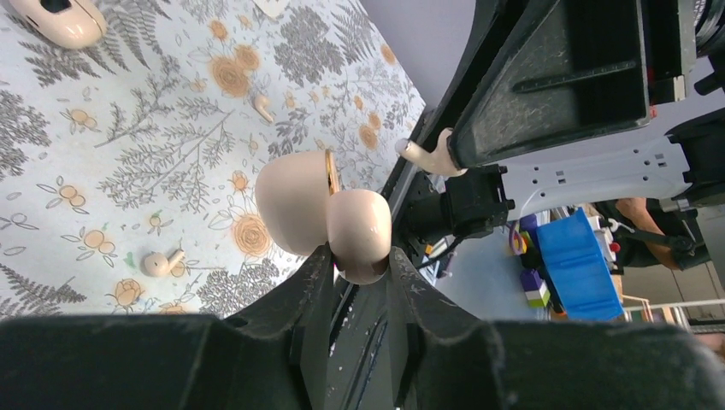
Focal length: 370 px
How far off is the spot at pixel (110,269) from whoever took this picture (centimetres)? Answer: 26.0
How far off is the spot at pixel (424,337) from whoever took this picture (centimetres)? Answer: 6.2
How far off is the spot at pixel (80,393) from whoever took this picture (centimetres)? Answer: 3.0
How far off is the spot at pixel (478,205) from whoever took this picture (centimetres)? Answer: 45.7
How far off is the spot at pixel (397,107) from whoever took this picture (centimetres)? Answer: 63.9
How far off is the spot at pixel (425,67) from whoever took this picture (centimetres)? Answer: 72.1
